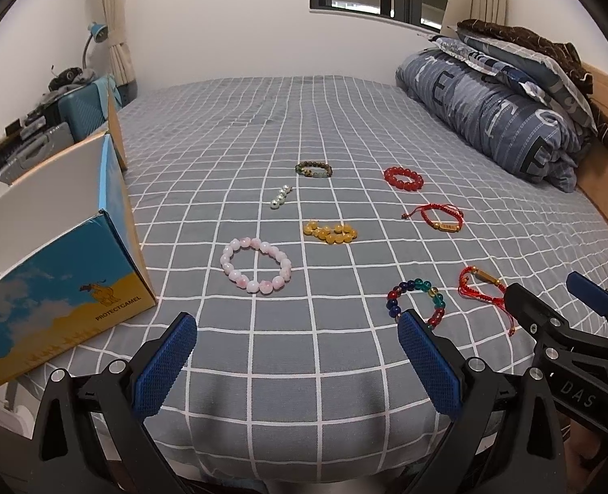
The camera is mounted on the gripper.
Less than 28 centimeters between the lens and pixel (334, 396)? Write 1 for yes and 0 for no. 1
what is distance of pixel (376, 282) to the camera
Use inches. About 9.3 inches.
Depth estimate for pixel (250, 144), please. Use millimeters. About 495 millimeters.
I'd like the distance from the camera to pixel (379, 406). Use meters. About 0.148 meters.
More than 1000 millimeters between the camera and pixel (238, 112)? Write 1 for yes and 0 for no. 0
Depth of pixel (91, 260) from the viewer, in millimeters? About 136 millimeters.
